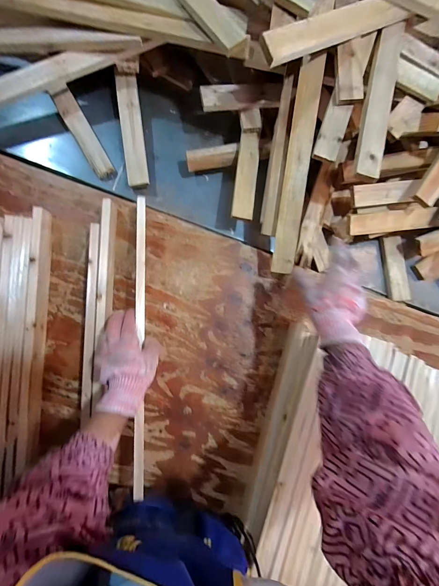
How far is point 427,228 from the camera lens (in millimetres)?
584

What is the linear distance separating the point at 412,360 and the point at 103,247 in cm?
59.4

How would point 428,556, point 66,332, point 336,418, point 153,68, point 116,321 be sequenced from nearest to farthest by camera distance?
point 428,556 < point 336,418 < point 116,321 < point 66,332 < point 153,68

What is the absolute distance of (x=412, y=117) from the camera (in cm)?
50.9

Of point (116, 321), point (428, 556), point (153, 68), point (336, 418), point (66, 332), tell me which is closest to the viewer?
point (428, 556)

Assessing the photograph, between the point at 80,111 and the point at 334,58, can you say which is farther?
the point at 80,111

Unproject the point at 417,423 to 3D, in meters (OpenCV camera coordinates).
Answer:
(0.209, 0.137, 0.290)

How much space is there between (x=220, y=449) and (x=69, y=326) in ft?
1.203

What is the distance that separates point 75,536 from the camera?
0.275 meters

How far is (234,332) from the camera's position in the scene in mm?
542

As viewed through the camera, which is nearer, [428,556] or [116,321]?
[428,556]

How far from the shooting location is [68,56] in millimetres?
512

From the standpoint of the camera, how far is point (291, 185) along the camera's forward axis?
1.617 feet

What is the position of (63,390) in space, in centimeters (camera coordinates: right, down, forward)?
(-28.6, 17.9, 50.5)

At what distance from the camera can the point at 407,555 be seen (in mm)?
223

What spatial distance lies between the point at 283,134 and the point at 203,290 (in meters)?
0.322

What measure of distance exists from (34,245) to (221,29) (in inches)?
18.66

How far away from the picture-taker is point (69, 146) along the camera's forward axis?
555 mm

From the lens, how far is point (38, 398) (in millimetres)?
486

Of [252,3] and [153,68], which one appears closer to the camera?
[252,3]

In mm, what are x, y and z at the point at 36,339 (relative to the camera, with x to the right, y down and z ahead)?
(-320, 82, 481)

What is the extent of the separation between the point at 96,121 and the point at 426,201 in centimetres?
66.8

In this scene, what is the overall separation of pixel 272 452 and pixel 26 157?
2.416 feet
